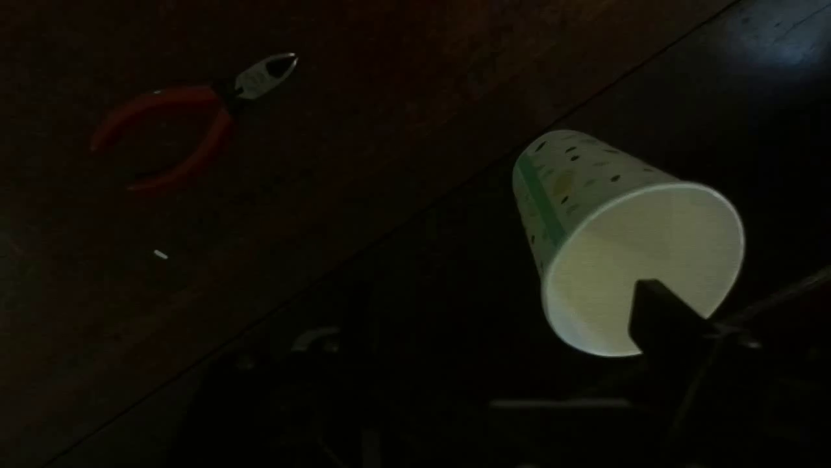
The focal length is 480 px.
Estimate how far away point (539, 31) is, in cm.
25.7
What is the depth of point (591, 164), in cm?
22.4
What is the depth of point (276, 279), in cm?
32.5
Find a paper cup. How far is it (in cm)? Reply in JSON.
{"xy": [627, 225], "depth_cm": 25.7}
